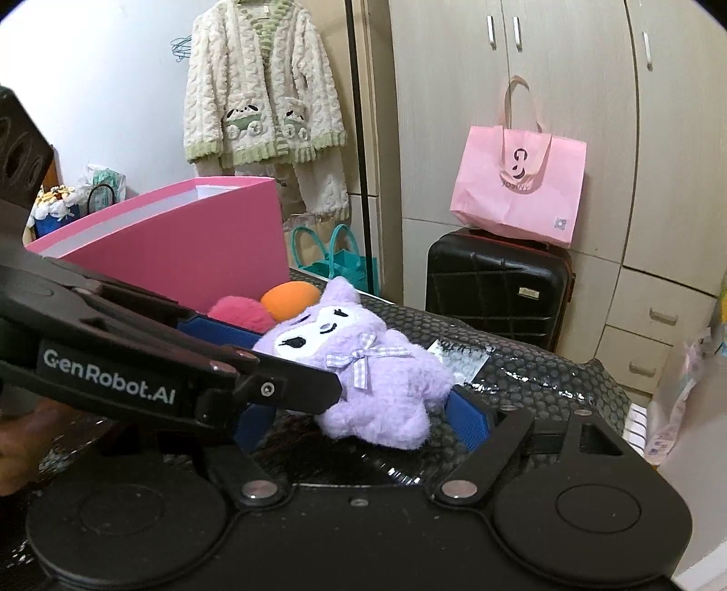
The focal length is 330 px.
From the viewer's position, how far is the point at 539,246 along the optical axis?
28.53 inches

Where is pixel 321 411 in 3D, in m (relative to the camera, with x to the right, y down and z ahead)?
(-0.014, 0.035, 0.121)

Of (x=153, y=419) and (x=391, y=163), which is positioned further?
(x=391, y=163)

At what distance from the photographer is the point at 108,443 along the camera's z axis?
0.204ft

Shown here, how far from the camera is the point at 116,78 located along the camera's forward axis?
91.0 cm

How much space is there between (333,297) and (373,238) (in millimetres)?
1165

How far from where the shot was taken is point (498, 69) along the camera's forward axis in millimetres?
651

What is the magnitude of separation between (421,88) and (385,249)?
656 millimetres

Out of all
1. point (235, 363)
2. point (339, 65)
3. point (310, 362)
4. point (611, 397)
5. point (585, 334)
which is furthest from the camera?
point (339, 65)

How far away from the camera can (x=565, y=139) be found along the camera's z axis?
59.4 cm

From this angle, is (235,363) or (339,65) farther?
(339,65)

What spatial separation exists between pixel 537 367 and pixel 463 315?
2.114 feet

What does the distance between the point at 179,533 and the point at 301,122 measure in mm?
1201

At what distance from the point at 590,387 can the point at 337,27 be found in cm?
136.7

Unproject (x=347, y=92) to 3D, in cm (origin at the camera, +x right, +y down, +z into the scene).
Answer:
(-4.0, -81.5, 103.9)

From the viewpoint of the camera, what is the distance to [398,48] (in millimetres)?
770

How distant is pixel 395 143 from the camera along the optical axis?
116.3cm

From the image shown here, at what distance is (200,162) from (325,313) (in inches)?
39.41

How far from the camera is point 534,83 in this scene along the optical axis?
2.024 feet

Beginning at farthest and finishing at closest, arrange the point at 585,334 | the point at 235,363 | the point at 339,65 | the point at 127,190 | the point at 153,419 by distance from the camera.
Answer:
the point at 127,190, the point at 339,65, the point at 585,334, the point at 235,363, the point at 153,419

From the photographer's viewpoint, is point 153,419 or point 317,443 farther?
point 317,443

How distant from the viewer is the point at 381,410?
0.124 m

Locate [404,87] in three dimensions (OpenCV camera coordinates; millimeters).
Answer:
(136, -679, 833)
